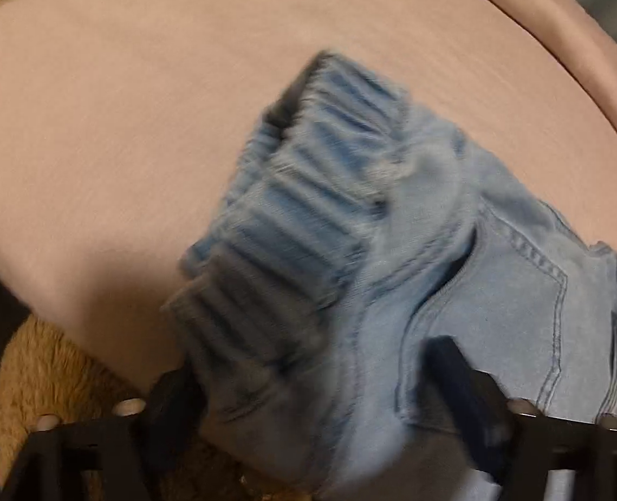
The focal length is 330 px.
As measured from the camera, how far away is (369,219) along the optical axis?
9.4 centimetres

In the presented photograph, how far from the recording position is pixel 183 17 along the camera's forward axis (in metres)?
0.14

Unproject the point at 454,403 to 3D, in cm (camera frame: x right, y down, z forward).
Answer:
(4.0, 4.2, 8.2)

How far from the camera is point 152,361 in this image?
9.0cm

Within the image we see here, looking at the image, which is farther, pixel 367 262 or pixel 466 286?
pixel 466 286

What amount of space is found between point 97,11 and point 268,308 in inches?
7.17

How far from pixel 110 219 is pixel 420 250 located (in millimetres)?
98

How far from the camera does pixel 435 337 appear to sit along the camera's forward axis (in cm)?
10.4

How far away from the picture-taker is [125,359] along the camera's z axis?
87 millimetres

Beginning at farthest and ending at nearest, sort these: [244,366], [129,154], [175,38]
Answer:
[175,38], [129,154], [244,366]

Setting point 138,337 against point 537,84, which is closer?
point 138,337

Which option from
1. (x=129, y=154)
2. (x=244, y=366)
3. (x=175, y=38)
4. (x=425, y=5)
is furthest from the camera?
(x=425, y=5)

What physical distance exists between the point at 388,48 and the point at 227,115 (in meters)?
0.12

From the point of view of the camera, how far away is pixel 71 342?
0.270ft

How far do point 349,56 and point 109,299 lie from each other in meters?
0.16

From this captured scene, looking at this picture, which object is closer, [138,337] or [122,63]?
[138,337]

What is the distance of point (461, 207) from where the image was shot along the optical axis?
105 millimetres

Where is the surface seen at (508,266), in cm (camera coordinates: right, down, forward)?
(8.0, 0.6, 12.1)

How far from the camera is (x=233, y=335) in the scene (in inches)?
3.47

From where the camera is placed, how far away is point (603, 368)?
0.14 meters

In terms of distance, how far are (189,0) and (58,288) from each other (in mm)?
160

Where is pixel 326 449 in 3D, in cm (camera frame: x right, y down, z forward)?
(0.4, 5.5, 8.4)

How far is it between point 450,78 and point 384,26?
57mm
